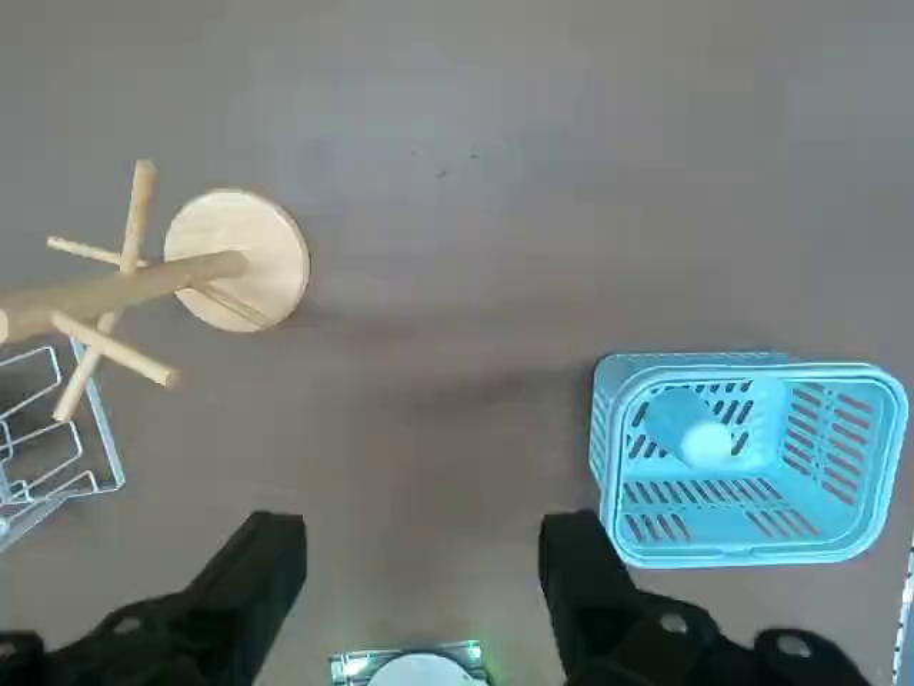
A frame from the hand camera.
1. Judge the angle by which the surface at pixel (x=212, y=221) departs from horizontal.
1°.
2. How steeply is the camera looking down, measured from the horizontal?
76°.
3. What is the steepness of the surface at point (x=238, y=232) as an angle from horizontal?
0°.
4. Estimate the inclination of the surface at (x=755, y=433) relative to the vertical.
88°.
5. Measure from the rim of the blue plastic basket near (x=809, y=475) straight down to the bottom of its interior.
15.3 cm.
